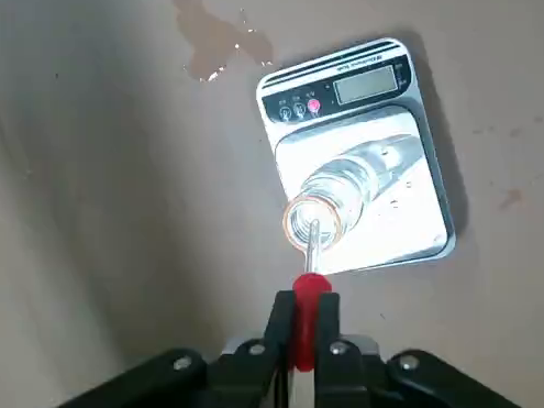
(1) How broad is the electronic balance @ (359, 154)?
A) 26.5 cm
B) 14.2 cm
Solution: B
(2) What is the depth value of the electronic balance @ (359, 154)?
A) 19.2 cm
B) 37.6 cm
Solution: B
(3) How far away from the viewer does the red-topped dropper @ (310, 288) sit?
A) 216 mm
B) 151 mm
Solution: B
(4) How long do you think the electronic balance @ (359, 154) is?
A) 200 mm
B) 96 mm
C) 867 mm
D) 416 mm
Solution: A
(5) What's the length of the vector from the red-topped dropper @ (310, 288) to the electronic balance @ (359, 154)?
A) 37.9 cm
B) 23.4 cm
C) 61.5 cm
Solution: B
